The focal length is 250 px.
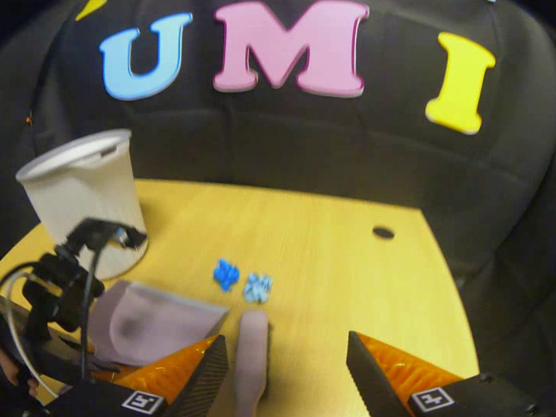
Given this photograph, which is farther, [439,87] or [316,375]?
[439,87]

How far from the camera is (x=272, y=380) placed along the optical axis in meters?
0.23

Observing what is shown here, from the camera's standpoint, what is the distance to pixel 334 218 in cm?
54.5

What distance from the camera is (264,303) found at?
33.8 cm

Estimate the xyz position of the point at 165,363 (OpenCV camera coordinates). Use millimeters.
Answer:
(-58, 86, 92)

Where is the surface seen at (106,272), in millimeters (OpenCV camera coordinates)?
(-293, 112, 331)

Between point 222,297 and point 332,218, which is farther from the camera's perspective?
point 332,218

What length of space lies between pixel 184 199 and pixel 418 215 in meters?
0.61

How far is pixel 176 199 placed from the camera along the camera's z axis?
58.5 centimetres

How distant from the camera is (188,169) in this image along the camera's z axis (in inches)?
24.73

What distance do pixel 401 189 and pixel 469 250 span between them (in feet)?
1.21

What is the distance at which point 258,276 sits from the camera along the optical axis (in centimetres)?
38.3

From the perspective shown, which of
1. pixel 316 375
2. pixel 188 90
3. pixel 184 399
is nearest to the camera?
pixel 184 399

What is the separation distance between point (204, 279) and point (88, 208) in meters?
0.23

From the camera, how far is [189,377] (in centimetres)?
8.2

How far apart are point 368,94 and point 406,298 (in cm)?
45.1

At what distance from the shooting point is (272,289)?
0.36 metres

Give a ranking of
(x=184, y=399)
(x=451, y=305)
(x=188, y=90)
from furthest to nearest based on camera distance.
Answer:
(x=188, y=90) → (x=451, y=305) → (x=184, y=399)

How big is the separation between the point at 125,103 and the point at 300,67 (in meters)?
0.46

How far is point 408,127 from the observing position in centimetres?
46.1

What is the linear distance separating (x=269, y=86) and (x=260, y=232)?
13.84 inches

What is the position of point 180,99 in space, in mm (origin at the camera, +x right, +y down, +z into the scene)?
(-230, -303, 504)

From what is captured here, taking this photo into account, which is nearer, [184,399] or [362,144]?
[184,399]
